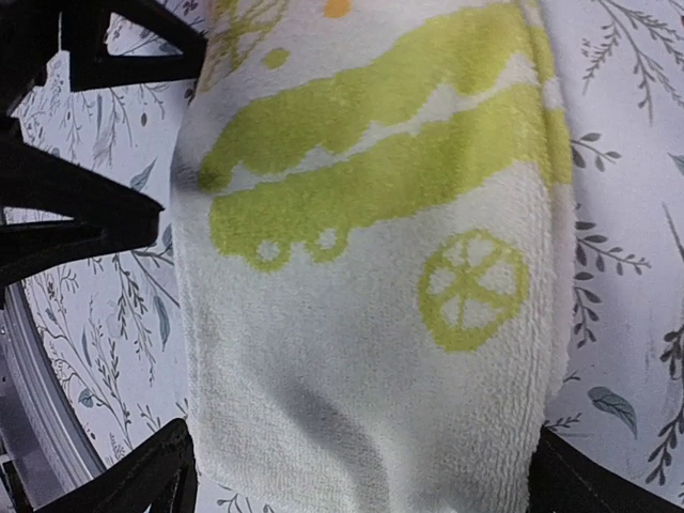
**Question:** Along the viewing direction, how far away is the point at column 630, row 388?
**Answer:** 7.8 cm

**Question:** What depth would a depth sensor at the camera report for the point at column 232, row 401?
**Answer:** 11.5 cm

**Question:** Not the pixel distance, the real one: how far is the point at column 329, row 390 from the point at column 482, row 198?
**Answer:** 6.9 cm

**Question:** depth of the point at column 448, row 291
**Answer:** 8.7 cm

